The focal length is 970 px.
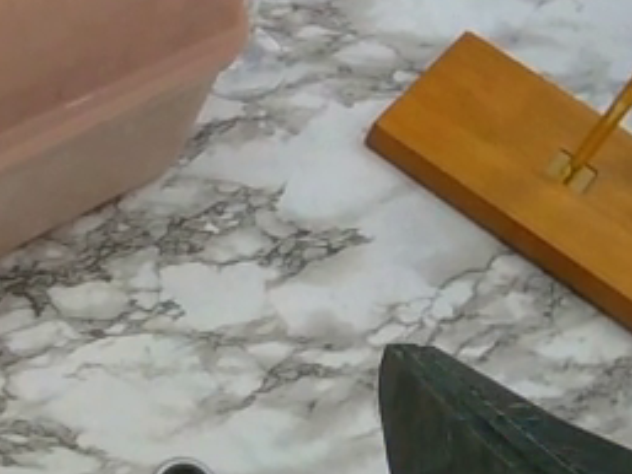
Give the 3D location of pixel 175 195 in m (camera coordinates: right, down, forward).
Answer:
(-0.079, -0.023, 0.535)

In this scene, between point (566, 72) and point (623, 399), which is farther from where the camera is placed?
point (566, 72)

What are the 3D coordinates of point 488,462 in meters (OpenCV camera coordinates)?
(0.018, 0.025, 0.109)

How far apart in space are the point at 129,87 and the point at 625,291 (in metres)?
0.30

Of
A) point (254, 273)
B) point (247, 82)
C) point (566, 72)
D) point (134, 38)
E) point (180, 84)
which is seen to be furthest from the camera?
point (566, 72)

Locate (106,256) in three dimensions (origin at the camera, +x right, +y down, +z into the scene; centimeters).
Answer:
(-11.0, 1.0, 49.8)

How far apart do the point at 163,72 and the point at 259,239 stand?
13.6 cm

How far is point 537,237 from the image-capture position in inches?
22.37

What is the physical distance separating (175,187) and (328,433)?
0.16 m

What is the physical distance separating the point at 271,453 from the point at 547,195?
0.765ft

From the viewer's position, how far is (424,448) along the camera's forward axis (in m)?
0.13

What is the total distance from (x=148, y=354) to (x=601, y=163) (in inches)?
12.03

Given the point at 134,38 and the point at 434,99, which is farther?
the point at 434,99

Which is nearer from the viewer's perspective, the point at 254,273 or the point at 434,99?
the point at 254,273

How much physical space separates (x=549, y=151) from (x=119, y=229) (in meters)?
0.27

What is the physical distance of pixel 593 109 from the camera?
64.2 centimetres

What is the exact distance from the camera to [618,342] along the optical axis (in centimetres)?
57.0

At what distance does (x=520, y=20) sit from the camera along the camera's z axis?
711 millimetres

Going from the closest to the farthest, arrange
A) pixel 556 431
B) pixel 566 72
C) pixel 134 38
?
pixel 556 431
pixel 134 38
pixel 566 72

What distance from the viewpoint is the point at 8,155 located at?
0.38m

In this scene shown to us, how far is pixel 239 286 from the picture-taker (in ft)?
1.68

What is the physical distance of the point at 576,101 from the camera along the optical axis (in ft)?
2.11

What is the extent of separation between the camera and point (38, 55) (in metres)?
0.36
